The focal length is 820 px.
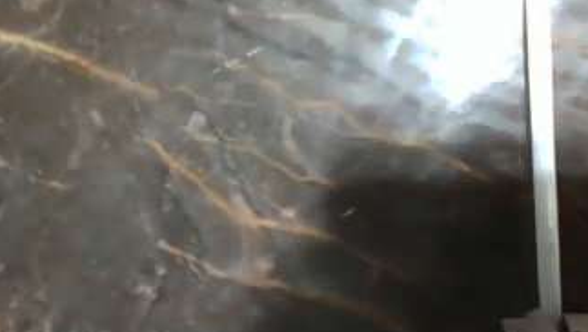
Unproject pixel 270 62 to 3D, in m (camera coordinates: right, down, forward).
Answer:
(-0.006, -0.027, 0.217)

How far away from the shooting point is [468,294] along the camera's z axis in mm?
216

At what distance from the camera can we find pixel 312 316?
0.22 meters

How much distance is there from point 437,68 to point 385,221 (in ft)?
0.14

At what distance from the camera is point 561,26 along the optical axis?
0.20 metres

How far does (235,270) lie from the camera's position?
22.6 cm

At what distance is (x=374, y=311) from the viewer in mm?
221

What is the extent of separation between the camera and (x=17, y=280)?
23.7cm

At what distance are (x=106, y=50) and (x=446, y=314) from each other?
11.3 centimetres

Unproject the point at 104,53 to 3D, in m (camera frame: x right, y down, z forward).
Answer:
(-0.049, -0.029, 0.225)

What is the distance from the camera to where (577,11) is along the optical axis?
0.20 meters

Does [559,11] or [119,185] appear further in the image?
[119,185]

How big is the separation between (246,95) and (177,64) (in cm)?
2.0

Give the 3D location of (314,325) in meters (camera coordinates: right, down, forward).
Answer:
(0.005, 0.043, 0.224)

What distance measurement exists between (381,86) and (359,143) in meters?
0.02

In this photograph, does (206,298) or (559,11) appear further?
(206,298)

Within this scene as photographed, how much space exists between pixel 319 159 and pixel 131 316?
0.07m

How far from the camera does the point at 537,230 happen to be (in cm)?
21.0

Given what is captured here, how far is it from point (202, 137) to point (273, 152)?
1.9 centimetres

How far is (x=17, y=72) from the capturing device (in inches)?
9.02
